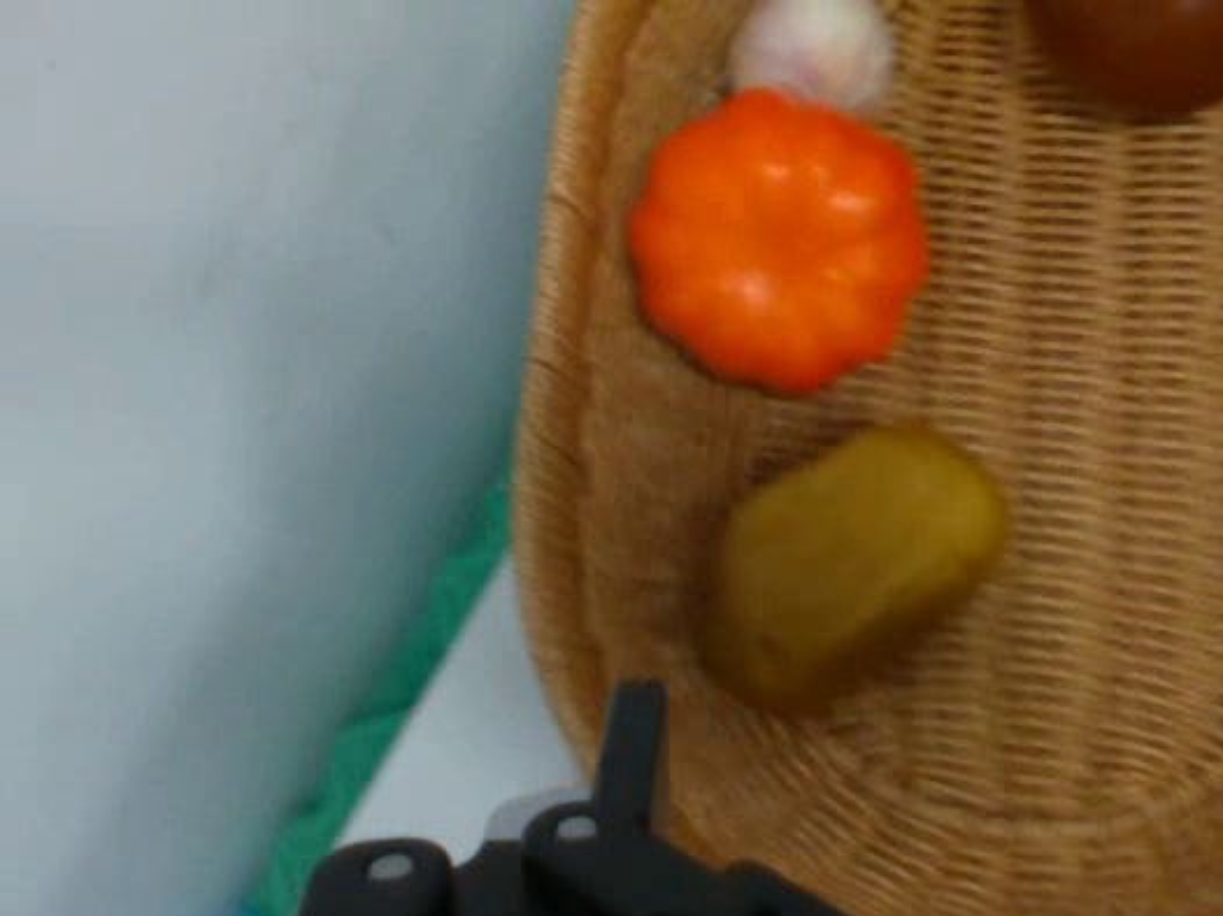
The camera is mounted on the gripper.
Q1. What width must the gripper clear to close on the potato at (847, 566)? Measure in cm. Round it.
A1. 6cm

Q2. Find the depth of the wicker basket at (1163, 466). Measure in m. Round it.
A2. 0.41m

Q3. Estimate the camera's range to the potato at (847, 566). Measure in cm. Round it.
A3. 37cm

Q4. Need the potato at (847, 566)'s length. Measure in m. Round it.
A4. 0.09m

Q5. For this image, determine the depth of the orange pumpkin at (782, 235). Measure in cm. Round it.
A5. 38cm

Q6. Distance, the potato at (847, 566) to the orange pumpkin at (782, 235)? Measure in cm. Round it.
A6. 9cm

